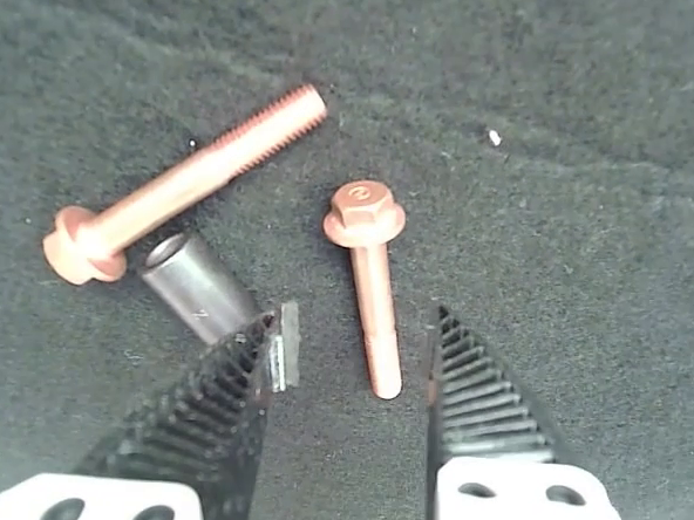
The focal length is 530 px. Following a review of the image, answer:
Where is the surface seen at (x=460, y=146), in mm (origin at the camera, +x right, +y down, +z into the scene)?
(28, -28, 132)

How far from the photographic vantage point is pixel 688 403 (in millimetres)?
179

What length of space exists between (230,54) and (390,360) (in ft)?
0.311

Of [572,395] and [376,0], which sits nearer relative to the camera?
[376,0]

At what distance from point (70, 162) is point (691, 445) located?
0.701ft

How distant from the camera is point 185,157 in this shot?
12.5cm

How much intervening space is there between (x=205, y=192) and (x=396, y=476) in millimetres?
121

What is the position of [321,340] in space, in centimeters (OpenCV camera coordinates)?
(-0.7, 2.4, 15.8)

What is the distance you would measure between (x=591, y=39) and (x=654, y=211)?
0.052 metres

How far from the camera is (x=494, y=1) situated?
11.7 centimetres

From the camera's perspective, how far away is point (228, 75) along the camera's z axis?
0.119 metres

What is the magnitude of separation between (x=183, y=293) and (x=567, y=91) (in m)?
0.105

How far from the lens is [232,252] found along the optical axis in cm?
14.2

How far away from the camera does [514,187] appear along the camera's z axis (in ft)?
0.454

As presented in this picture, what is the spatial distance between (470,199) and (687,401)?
0.109 m

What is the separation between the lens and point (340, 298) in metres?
0.152

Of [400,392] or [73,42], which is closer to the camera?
[73,42]

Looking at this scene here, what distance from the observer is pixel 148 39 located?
0.114 meters

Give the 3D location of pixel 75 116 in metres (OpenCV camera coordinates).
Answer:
(-0.061, -0.032, 0.119)

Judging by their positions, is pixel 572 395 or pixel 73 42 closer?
pixel 73 42

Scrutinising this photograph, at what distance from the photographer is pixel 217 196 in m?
0.134
